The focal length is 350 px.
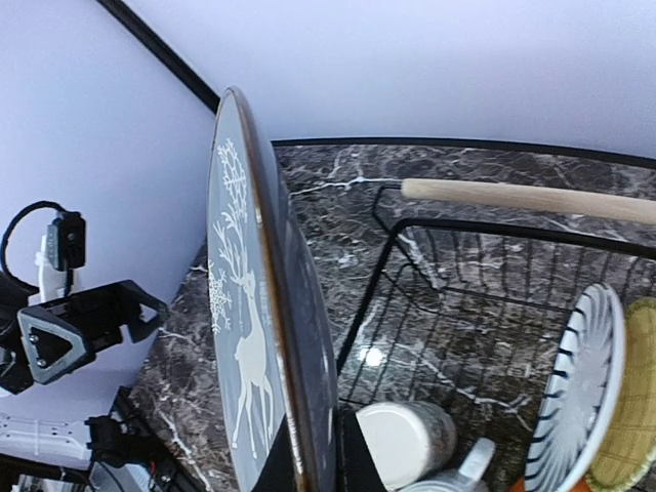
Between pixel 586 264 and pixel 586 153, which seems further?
pixel 586 153

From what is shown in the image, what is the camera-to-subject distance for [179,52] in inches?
26.36

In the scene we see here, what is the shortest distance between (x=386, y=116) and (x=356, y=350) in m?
0.413

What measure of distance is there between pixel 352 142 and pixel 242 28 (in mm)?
313

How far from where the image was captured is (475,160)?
517 mm

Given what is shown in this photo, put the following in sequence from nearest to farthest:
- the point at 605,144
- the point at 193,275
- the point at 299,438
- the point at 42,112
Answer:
1. the point at 299,438
2. the point at 605,144
3. the point at 42,112
4. the point at 193,275

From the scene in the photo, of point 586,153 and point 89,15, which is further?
point 89,15

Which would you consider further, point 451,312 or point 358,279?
point 358,279

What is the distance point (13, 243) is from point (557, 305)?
0.896 metres

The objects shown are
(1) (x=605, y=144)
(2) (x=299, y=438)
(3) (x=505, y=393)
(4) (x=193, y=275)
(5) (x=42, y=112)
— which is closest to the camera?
(2) (x=299, y=438)

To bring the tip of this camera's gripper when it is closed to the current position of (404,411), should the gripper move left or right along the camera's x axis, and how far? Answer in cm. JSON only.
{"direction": "right", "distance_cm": 6.7}

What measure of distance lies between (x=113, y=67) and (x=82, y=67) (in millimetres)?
71

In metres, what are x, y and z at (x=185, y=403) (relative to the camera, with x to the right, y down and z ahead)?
(-0.254, 0.298, 0.591)

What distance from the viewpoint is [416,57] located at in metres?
0.455

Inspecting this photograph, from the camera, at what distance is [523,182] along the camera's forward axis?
1.486 ft

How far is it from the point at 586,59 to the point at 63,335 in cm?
62.5

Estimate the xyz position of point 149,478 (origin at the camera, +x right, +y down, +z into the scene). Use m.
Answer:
(-0.338, 0.461, 0.540)

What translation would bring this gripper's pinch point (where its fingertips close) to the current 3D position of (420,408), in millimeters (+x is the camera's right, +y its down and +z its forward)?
(87, 86, 176)

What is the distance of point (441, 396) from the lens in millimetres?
385

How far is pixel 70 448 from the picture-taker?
42.3 centimetres

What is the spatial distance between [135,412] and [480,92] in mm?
906

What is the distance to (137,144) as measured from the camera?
680 millimetres

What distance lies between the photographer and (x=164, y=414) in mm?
607

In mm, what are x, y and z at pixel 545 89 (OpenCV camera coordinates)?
(316, -218, 384)

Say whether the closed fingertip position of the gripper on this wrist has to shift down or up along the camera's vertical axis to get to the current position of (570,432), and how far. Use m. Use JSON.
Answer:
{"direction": "down", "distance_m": 0.102}

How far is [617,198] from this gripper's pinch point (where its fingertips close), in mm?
262

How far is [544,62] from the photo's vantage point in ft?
1.143
